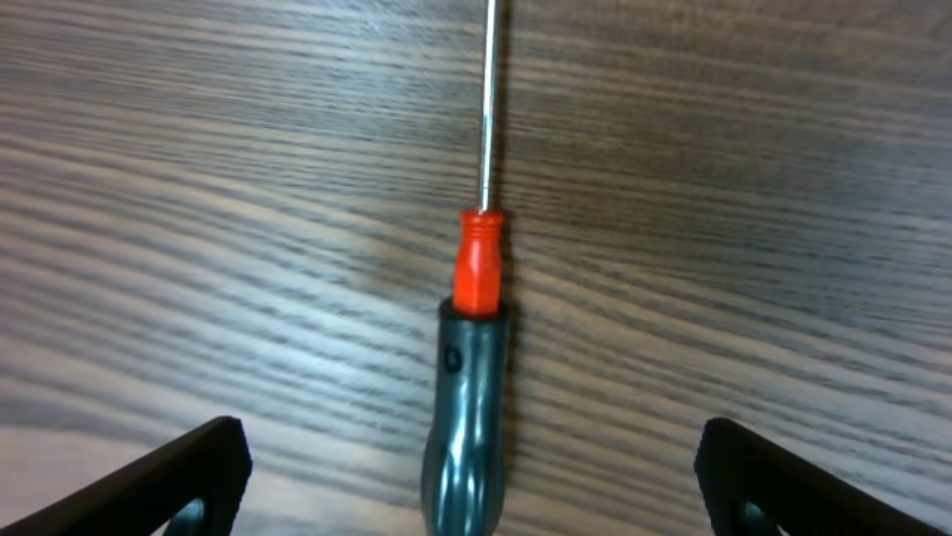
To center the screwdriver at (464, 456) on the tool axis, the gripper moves 0.2 centimetres to the left and 2.2 centimetres down.
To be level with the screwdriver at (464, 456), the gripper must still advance 1.6 centimetres.
